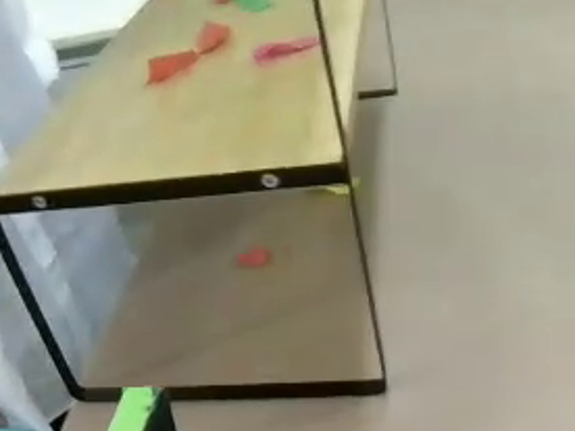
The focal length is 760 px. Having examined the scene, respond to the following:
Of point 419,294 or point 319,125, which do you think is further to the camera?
point 419,294

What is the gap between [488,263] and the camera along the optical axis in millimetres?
524

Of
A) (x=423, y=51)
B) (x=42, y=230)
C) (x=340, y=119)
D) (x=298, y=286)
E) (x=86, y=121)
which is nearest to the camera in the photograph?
(x=340, y=119)

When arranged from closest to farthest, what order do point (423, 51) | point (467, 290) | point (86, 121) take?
point (86, 121)
point (467, 290)
point (423, 51)

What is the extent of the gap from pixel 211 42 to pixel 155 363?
224 mm

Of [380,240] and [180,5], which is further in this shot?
[180,5]

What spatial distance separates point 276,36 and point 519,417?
29.4 cm

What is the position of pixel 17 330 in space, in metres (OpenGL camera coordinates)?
(-0.233, -0.100, -0.622)

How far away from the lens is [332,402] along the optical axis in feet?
1.47

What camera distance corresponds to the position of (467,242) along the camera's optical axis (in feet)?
1.79

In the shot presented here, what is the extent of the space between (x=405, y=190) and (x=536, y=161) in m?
0.12

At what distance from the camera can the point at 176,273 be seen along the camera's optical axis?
23.08 inches

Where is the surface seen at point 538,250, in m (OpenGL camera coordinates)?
(0.179, -0.027, -0.521)

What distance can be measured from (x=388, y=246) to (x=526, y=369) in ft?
0.52

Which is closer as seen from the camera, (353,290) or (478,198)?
(353,290)

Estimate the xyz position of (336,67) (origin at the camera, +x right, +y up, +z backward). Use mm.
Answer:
(29, 88, -444)

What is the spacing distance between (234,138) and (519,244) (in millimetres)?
246

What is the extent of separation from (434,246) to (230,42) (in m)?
0.21

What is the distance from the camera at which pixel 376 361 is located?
0.47 m

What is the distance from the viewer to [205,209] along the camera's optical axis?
657 millimetres

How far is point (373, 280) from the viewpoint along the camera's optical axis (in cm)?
53.5

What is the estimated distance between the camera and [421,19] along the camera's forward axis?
3.031 feet

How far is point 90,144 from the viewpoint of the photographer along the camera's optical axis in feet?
1.38
